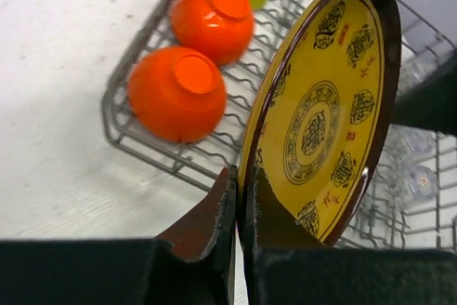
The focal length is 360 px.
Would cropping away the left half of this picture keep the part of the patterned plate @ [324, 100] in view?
Yes.
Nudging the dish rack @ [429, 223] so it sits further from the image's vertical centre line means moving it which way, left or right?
Right.
